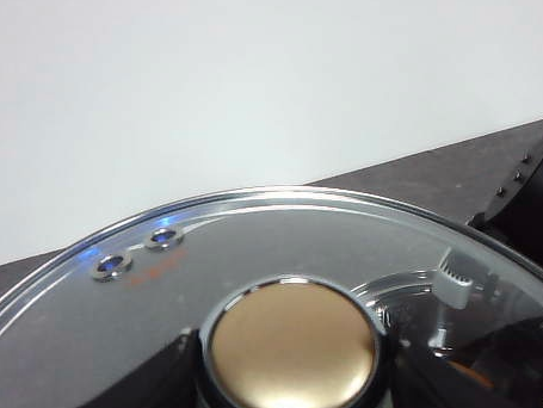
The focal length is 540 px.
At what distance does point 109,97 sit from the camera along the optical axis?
30.55 inches

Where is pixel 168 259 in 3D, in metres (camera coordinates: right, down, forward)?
(-0.036, 0.019, 0.190)

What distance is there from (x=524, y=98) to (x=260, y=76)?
0.499 meters

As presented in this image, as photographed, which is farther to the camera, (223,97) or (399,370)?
(223,97)

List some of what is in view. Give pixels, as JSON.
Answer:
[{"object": "clear glass lid", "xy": [260, 235]}]

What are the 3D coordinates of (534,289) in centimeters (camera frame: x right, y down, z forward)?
(8.3, 2.7, 16.8)

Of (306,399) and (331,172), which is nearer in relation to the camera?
(306,399)

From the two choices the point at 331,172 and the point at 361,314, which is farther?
the point at 331,172

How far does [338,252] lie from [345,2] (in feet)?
2.262

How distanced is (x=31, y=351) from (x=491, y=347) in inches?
5.61

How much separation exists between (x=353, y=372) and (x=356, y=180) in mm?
830

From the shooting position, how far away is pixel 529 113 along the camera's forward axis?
1.000m

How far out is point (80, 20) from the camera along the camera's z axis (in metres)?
0.722

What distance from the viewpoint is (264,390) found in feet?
0.344

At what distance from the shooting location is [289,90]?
0.842 metres

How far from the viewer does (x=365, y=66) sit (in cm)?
85.7

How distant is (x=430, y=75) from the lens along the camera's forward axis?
0.899 metres

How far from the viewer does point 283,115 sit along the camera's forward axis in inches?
33.82
